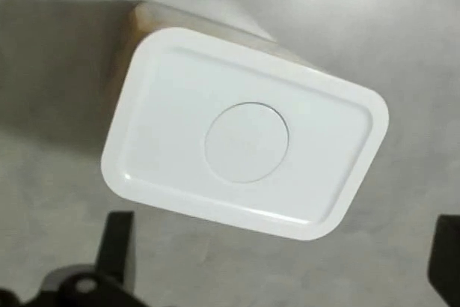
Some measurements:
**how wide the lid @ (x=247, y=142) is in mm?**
Approx. 106 mm

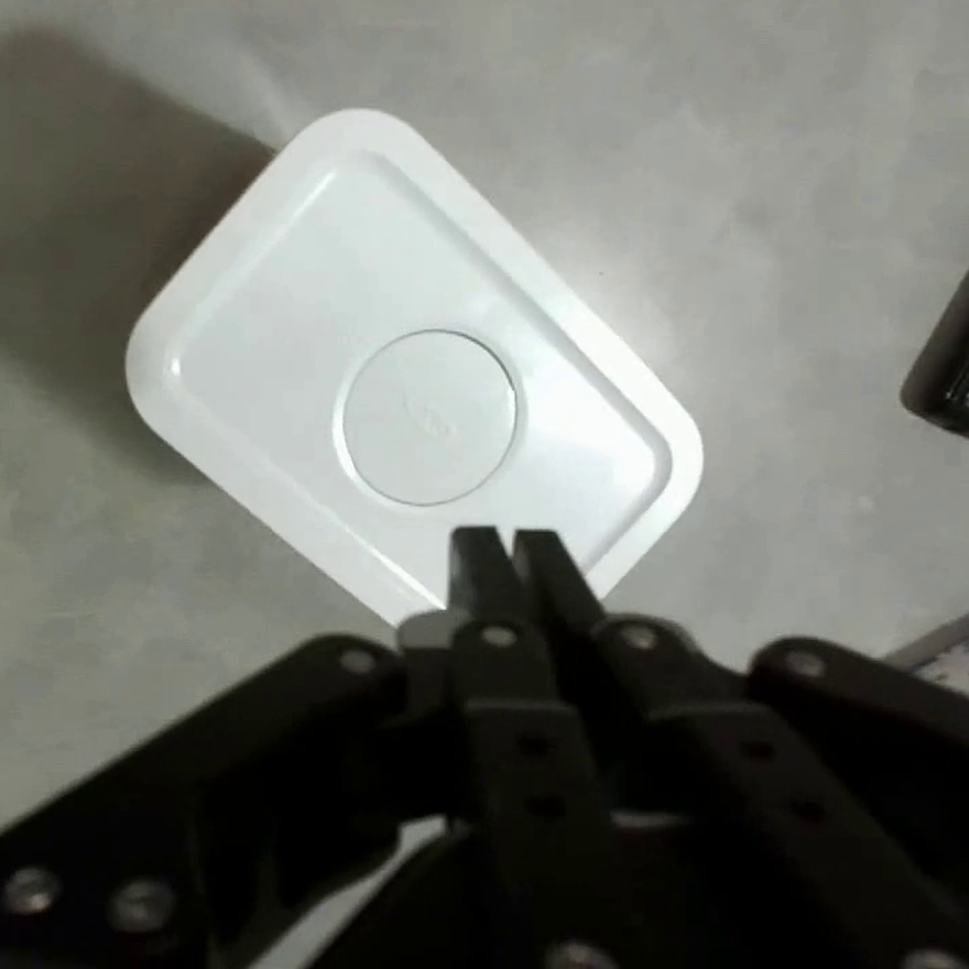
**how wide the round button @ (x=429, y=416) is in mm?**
Approx. 49 mm

